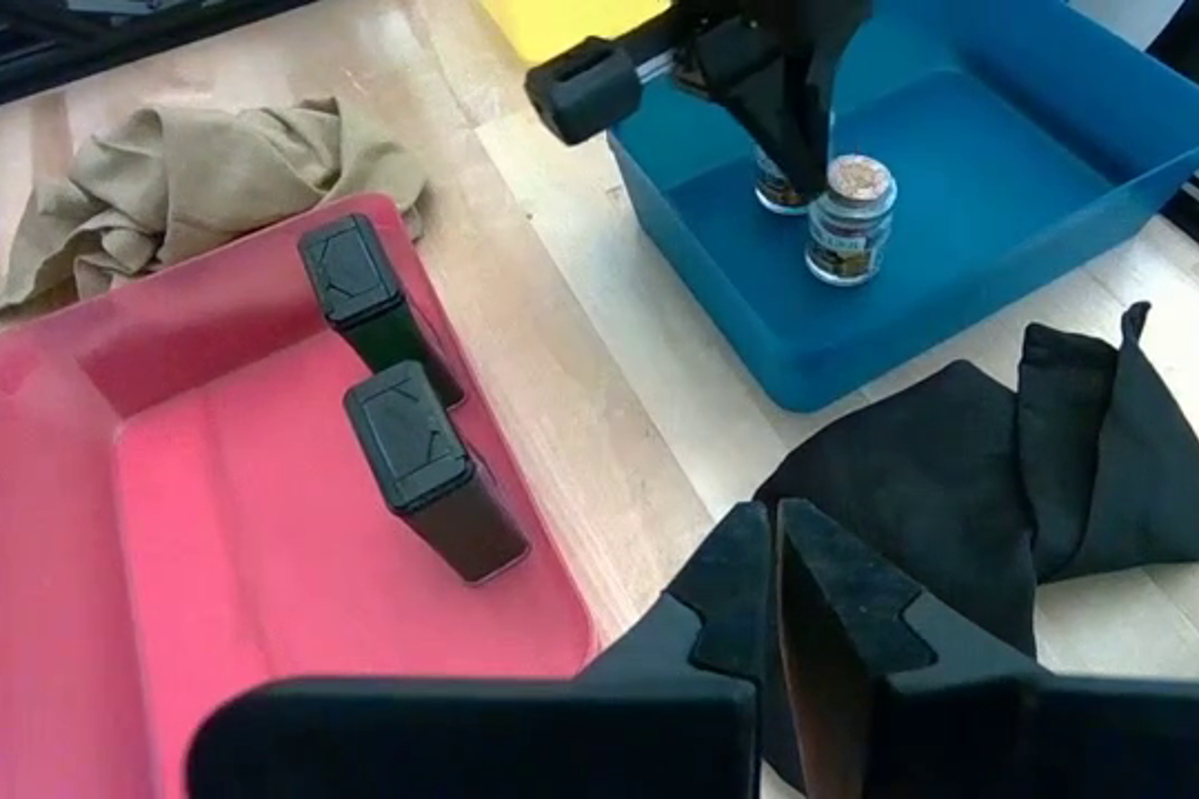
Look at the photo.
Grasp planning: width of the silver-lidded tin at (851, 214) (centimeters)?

3.9 cm or so.

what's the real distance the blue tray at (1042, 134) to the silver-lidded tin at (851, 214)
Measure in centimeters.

Estimated: 17.9 cm.

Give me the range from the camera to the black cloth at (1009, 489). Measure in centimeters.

Depth: 26.0 cm.

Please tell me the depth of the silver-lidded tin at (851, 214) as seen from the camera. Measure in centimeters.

I'd say 33.0 cm.

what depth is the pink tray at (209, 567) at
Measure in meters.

The pink tray at (209, 567) sits about 0.313 m away.

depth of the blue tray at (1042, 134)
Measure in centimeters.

42.3 cm or so.

